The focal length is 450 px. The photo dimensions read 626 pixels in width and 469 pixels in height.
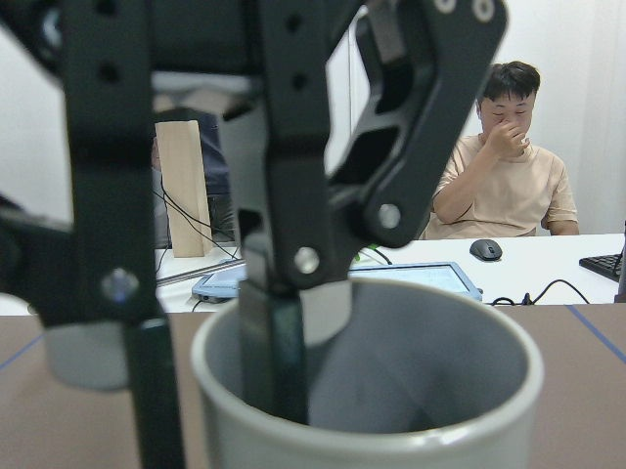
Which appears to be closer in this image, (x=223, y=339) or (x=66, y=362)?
(x=66, y=362)

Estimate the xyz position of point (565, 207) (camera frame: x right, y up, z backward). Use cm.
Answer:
(89.2, 9.0, -160.3)

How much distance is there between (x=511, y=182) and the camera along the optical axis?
1.558 metres

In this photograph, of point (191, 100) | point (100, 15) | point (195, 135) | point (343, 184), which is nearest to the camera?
point (100, 15)

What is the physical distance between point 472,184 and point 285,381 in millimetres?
1513

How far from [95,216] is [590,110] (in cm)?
284.6

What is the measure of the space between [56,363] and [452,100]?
10.5cm

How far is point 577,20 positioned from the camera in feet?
7.608

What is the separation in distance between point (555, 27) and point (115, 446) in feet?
8.852

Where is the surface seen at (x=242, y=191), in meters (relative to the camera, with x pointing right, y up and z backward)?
(-0.017, 0.010, -0.107)

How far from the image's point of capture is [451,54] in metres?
0.107

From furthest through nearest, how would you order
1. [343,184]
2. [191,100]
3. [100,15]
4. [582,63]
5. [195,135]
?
[582,63] > [195,135] > [343,184] > [191,100] > [100,15]

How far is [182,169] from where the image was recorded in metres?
1.292

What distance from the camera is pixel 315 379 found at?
0.150 m

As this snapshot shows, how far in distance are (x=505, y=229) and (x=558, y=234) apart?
0.243 meters

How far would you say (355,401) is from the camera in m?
0.158

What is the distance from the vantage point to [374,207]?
107 millimetres

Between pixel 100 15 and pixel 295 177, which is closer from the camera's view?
pixel 100 15

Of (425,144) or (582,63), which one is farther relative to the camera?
(582,63)

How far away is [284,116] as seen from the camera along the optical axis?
9.0 cm

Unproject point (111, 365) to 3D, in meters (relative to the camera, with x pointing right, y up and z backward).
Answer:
(-0.040, -0.027, -0.090)

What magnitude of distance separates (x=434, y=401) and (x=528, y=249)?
4.069ft

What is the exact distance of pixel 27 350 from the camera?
0.642 metres
